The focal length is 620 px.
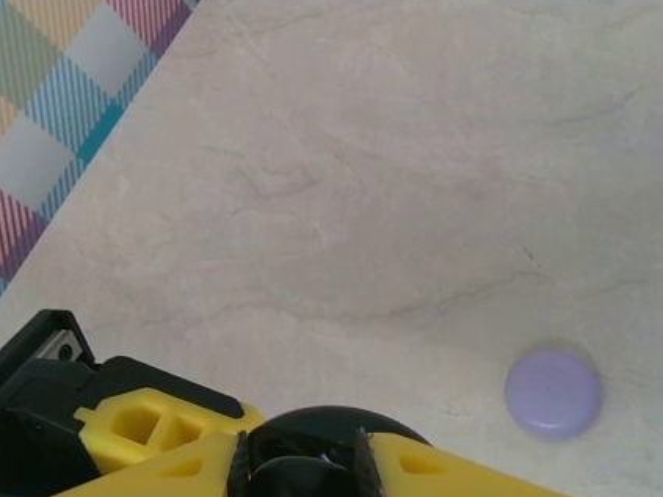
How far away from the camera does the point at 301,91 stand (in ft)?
1.94

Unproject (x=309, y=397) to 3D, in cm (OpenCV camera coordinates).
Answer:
(-1.6, 10.3, 43.1)

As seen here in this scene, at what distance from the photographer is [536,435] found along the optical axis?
1.171 feet

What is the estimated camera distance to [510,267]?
41.3 centimetres

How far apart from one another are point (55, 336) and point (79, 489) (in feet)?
0.38

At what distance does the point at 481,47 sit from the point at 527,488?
0.50 m

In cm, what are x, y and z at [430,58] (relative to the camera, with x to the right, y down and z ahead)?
(8.5, -16.5, 53.8)

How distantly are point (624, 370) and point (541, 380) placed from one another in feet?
0.15

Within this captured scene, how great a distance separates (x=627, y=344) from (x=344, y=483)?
1.042 feet

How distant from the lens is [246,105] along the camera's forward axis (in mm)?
620

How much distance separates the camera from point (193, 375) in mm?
484

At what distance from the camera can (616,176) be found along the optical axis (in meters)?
0.41

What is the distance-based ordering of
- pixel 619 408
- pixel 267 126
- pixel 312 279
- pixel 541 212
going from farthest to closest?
pixel 267 126, pixel 312 279, pixel 541 212, pixel 619 408

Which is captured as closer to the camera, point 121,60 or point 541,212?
point 541,212

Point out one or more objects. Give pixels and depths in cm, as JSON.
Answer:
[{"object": "small round pale lilac case", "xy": [555, 394], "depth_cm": 34.6}]

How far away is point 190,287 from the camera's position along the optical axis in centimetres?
53.2

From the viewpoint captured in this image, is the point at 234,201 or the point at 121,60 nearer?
the point at 234,201

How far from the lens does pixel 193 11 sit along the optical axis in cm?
76.2
